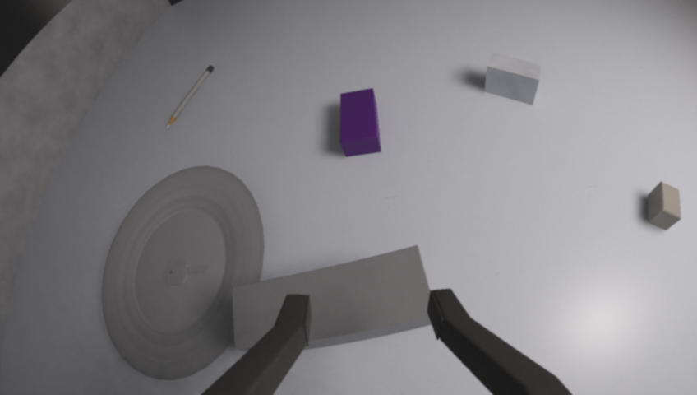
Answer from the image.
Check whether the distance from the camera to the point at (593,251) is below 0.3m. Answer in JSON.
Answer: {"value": true}
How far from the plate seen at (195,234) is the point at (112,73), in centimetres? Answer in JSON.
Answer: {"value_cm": 68.4}
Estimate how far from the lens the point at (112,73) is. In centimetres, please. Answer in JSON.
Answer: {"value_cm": 61.2}
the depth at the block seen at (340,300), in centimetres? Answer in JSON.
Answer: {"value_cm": 16.8}
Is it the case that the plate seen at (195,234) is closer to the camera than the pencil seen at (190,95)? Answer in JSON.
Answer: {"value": true}
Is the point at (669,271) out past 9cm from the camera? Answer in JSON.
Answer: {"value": true}
